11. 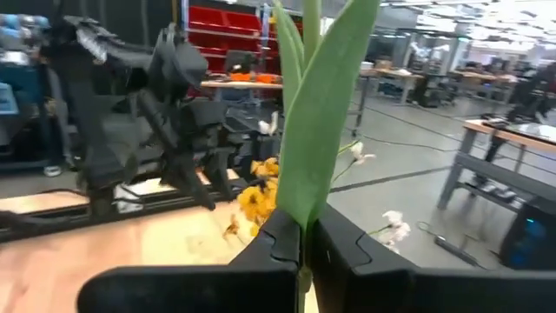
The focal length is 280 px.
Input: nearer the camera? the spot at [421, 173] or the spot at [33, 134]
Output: spot at [33, 134]
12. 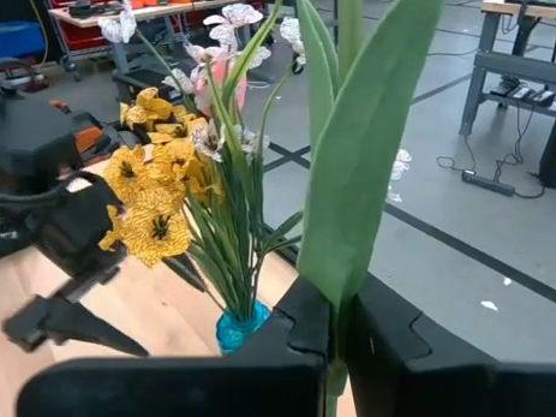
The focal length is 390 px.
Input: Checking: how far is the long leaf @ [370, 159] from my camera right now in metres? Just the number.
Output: 0.08
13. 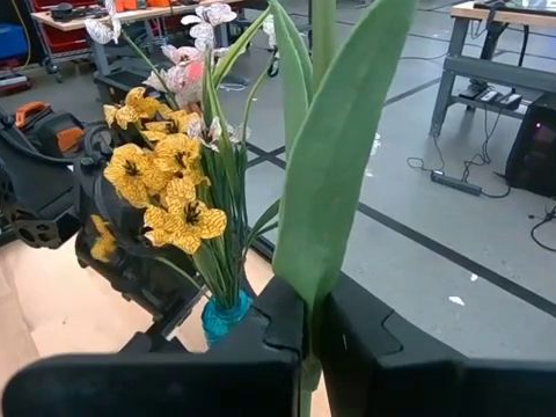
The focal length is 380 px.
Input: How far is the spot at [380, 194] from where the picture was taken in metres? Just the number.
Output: 2.20
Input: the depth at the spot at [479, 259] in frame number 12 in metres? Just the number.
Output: 1.71
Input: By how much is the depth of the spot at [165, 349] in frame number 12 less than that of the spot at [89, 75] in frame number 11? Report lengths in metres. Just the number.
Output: 0.09
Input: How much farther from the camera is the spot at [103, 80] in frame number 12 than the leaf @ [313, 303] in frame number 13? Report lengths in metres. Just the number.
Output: 3.90
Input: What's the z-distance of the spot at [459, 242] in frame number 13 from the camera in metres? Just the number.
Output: 1.84
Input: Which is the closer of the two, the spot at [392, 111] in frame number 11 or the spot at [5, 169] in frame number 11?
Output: spot at [5, 169] in frame number 11
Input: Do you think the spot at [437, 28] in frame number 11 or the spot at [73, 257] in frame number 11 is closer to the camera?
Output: spot at [73, 257] in frame number 11
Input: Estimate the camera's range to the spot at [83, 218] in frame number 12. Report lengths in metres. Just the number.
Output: 0.32
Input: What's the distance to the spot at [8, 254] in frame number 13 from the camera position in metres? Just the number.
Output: 0.59
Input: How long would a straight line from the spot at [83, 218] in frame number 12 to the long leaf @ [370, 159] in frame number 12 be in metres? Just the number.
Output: 0.30
